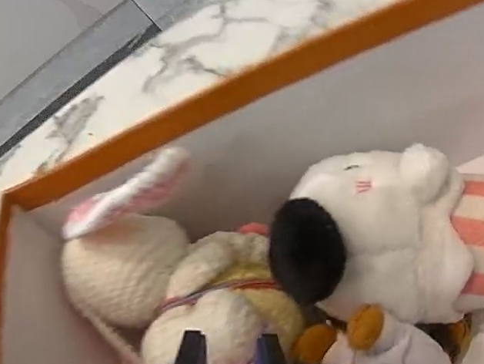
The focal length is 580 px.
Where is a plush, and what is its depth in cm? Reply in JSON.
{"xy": [404, 235], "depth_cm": 20.0}
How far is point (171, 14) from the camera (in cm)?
131.1
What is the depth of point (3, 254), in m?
0.24
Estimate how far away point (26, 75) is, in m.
1.45
